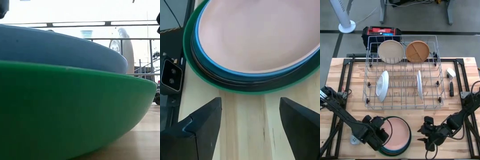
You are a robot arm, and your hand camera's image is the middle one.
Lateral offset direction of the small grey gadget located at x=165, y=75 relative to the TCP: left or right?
left
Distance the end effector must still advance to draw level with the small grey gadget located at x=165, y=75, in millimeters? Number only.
103
